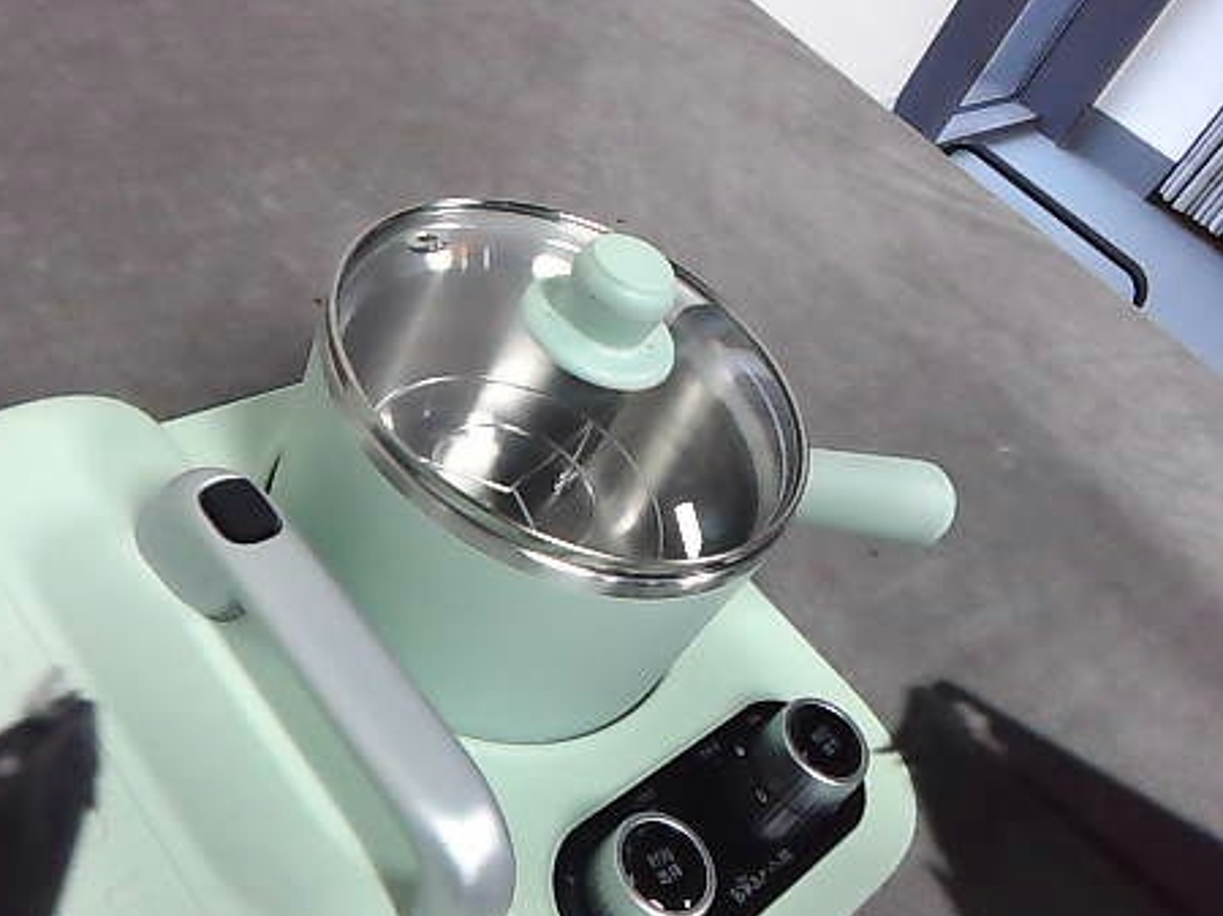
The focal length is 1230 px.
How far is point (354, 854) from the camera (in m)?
0.30
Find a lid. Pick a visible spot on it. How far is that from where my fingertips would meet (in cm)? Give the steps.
Where the fingertips would meet: pixel (516, 727), depth ≈ 12.3 cm
Lid: pixel (544, 381), depth ≈ 37.5 cm
Ahead = object depth - fingertip depth = 37.5 - 12.3 = 25.2 cm
Right of the fingertips ≈ 1.1 cm
Down from the fingertips ≈ -4.5 cm
Straight-line distance = √(ahead² + right² + down²) = √(25.2² + 1.1² + (-4.5)²) = 25.6 cm
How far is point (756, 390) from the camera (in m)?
0.41
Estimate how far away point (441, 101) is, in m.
0.76
